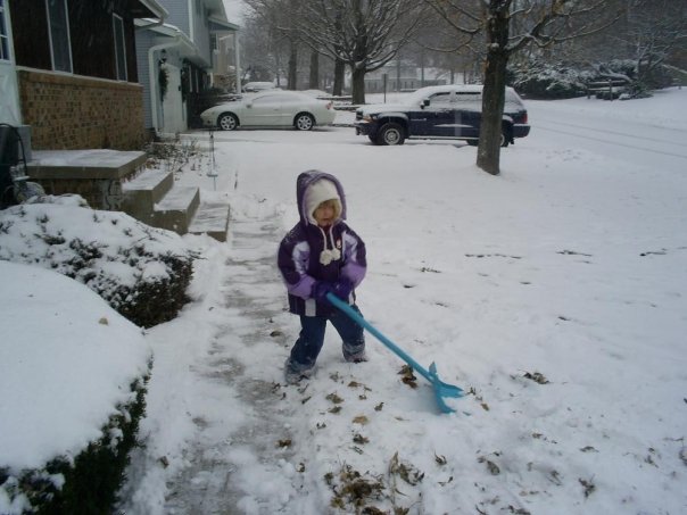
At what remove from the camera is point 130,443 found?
2.32m

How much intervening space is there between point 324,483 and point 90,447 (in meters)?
1.07

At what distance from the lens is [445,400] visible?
3.24 meters

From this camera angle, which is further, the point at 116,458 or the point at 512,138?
the point at 512,138

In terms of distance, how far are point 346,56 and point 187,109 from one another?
31.3ft

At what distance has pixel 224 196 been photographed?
27.4 feet

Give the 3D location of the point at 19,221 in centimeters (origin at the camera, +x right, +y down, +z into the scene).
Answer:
(-212, -24, 383)

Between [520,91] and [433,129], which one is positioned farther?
[520,91]

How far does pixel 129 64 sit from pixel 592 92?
3071 cm

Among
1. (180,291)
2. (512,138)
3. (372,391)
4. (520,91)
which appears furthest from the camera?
(520,91)

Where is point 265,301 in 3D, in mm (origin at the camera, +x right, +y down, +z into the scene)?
(-629, 358, 4719)

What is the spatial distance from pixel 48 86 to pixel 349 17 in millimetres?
21896

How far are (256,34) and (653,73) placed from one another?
4233 centimetres

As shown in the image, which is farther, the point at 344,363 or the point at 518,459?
the point at 344,363

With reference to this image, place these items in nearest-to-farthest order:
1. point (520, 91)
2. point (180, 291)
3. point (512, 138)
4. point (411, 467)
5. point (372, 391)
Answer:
1. point (411, 467)
2. point (372, 391)
3. point (180, 291)
4. point (512, 138)
5. point (520, 91)

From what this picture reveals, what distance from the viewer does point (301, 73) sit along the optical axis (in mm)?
74688

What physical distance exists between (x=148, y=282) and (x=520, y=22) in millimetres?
16224

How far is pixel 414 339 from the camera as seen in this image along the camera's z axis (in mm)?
4031

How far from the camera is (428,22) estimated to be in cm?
2742

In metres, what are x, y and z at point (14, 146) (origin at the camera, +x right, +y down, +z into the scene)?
(-2.87, -0.97, 5.09)

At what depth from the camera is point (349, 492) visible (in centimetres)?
251

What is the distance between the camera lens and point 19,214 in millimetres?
3889

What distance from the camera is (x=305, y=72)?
7869 centimetres
